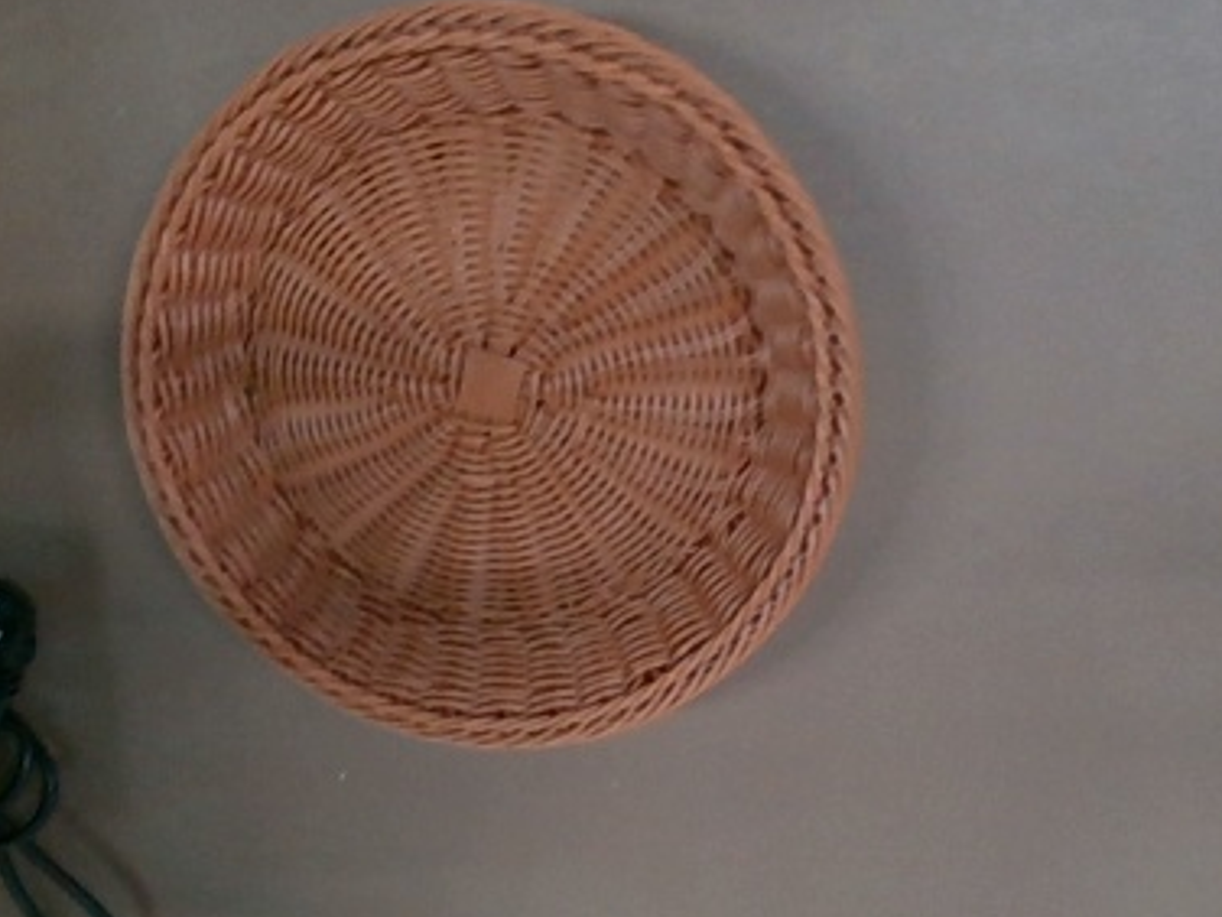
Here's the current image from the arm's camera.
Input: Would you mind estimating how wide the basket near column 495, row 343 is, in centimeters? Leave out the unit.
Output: 29.0
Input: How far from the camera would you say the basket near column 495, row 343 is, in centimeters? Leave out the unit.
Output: 52.5
